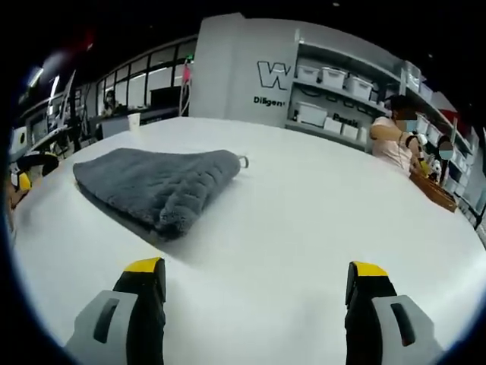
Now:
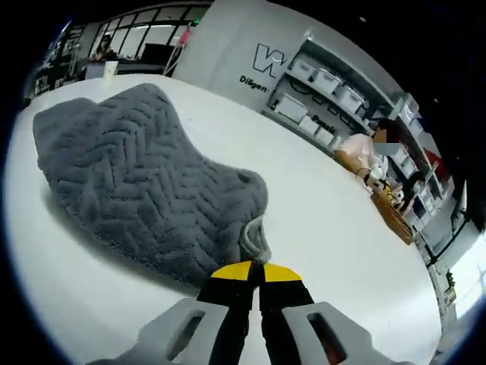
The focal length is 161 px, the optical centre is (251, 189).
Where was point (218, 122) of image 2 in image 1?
[267, 151]
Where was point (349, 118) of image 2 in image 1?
[365, 106]
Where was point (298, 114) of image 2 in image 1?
[319, 118]
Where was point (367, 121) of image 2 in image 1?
[382, 103]
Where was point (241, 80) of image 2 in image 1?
[255, 101]
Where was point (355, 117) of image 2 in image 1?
[369, 103]
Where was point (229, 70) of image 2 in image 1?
[241, 95]
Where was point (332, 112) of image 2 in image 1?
[349, 106]
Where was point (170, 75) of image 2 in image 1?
[187, 114]
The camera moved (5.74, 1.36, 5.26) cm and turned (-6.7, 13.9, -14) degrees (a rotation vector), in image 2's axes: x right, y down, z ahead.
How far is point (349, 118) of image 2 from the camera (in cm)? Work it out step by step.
In image 1: (365, 106)
Lens distortion: too large to triangulate
Estimated depth ≈ 205.3 cm
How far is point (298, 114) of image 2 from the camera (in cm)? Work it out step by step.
In image 1: (319, 118)
Lens distortion: too large to triangulate
Estimated depth ≈ 191.6 cm
